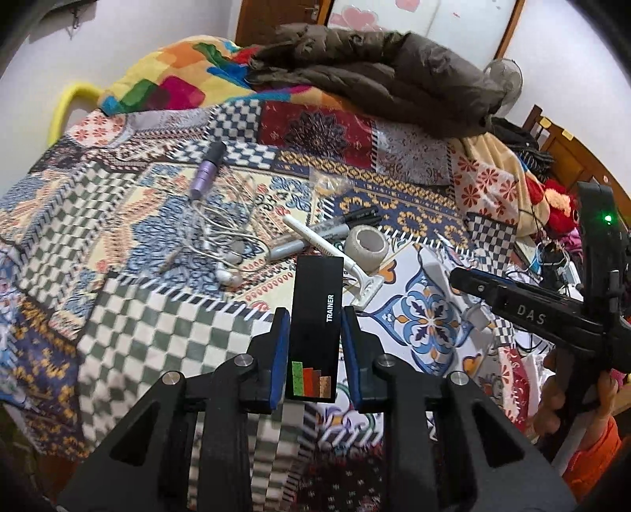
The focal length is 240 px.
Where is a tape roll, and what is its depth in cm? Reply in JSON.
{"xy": [366, 244], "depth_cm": 22.1}
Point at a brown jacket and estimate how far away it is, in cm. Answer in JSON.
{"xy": [397, 77], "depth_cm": 31.3}
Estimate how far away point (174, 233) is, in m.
0.200
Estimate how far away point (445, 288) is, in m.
0.229
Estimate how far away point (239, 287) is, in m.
0.185
